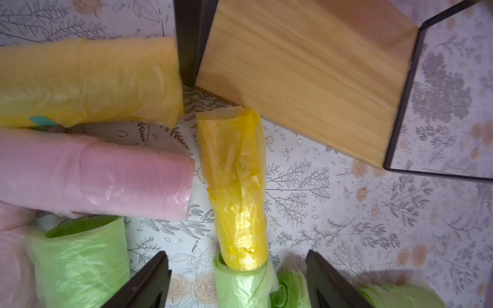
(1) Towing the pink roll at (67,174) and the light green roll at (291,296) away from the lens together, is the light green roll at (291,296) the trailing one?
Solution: No
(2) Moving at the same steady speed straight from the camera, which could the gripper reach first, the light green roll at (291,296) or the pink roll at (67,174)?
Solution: The pink roll
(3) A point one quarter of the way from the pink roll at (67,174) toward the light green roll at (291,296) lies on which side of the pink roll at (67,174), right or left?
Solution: Right
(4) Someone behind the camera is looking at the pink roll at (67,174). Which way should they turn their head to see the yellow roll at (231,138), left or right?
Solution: Right
